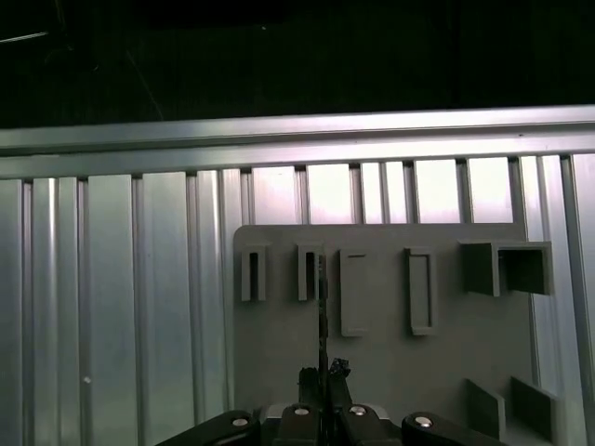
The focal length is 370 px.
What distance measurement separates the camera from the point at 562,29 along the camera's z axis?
1.111 meters

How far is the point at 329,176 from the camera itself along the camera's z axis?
268mm

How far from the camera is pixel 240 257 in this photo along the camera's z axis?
25.8 cm

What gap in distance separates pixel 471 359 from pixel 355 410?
0.174m

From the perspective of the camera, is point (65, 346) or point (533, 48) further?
point (533, 48)

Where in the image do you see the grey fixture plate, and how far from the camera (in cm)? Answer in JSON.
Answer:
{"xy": [390, 372], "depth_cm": 25.4}

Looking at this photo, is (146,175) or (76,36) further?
(76,36)

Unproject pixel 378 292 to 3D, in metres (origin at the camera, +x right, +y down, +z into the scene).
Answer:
(0.058, 0.045, 0.257)

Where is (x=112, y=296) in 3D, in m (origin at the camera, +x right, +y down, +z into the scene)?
(-0.130, 0.049, 0.259)

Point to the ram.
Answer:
(322, 297)

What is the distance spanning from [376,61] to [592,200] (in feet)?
3.072

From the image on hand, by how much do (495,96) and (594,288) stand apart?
995mm

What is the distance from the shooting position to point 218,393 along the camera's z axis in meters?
0.256

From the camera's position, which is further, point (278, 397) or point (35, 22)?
point (35, 22)

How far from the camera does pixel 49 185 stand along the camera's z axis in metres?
0.263

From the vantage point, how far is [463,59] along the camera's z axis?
1.089 m

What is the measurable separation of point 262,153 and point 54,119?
3.514 feet

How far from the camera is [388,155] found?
27.0 centimetres

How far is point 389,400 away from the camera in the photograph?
0.253 meters
